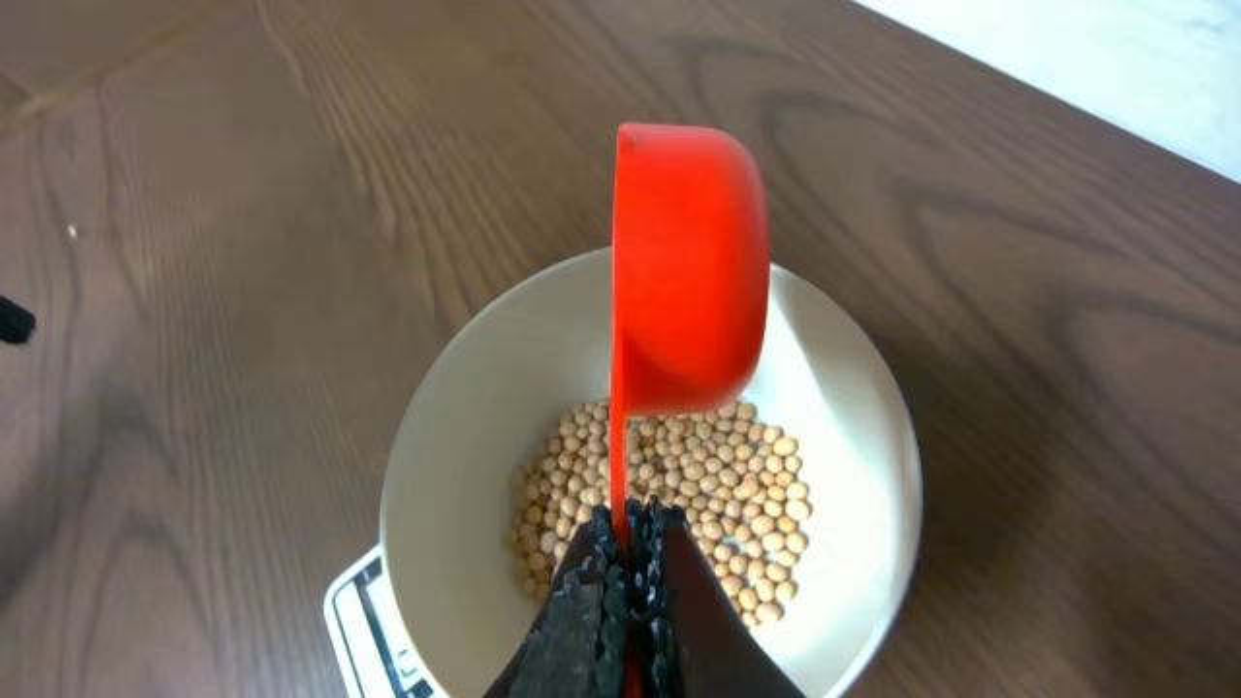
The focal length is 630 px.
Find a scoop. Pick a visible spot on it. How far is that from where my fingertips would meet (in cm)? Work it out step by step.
Where the fingertips would meet: at (613, 576), depth ≈ 9.5 cm
Scoop: at (691, 258), depth ≈ 10.4 cm
Forward = object depth − fingertip depth = 10.4 − 9.5 = 0.9 cm
Right of the fingertips ≈ 1.3 cm
Down from the fingertips ≈ -4.9 cm
Distance = √(forward² + right² + down²) = √(0.9² + 1.3² + (-4.9)²) = 5.1 cm
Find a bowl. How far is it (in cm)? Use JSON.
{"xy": [518, 367], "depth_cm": 25.4}
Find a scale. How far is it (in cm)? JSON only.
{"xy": [381, 666], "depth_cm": 26.9}
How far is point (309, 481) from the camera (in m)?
0.35
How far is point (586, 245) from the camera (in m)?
0.38
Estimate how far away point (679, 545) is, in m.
0.08
